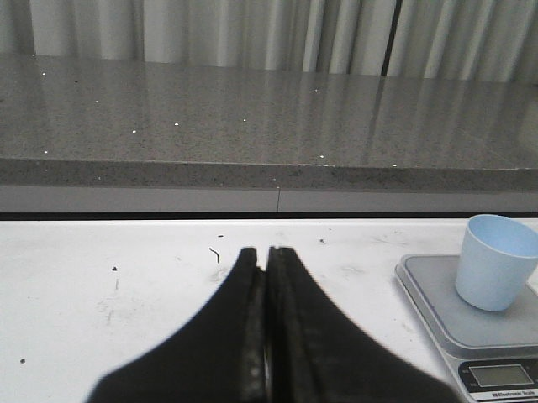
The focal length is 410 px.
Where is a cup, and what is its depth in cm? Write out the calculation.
Position in the image: (490, 280)
Endpoints: (488, 309), (507, 218)
Size in the image = √((507 - 488)² + (309 - 218)²) = 93 px
Real size ≈ 9.9 cm
Depth = focal length · real size / size in the image = 410 · 9.9 / 93 = 43.6 cm
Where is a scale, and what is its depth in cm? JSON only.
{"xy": [488, 348], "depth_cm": 40.0}
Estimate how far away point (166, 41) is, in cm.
106.7
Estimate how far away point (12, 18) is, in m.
1.038
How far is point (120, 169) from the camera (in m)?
0.570
